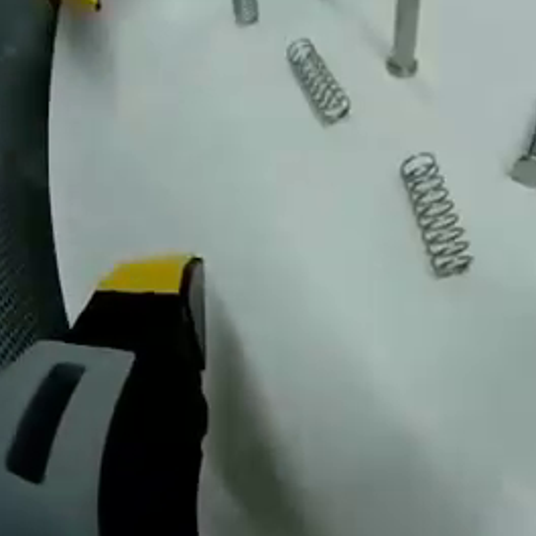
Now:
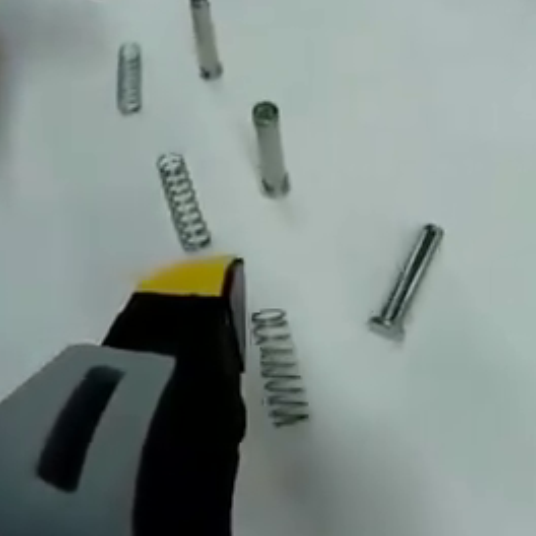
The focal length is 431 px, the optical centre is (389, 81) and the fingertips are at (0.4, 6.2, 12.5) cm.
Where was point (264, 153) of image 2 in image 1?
[402, 27]
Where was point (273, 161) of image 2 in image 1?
[407, 41]
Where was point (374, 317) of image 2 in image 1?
[521, 156]
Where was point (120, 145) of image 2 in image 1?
[237, 51]
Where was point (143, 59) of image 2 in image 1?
out of view
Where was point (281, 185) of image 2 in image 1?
[409, 67]
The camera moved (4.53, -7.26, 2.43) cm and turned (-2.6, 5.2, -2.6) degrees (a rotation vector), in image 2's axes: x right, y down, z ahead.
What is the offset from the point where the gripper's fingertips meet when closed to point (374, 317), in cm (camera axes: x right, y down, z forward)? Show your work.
Match in image 1: (521, 156)
Lens distortion: too large to triangulate
Estimated depth ≈ 17.0 cm
Right of the camera ≈ -0.7 cm
Down from the camera ≈ 10.5 cm
Offset = (right, down, depth) - fingertips = (-0.7, 10.5, 17.0) - (0.4, 6.2, 12.5) = (-1.1, 4.3, 4.5) cm
Between the fingers? no
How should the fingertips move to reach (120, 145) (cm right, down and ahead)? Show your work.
Match in image 1: (237, 51)
Lens distortion: too large to triangulate
Estimated depth ≈ 21.3 cm
Right of the camera ≈ -15.6 cm
Down from the camera ≈ 3.7 cm
Offset = (right, down, depth) - fingertips = (-15.6, 3.7, 21.3) - (0.4, 6.2, 12.5) = (-16.0, -2.5, 8.8) cm
Between the fingers? no
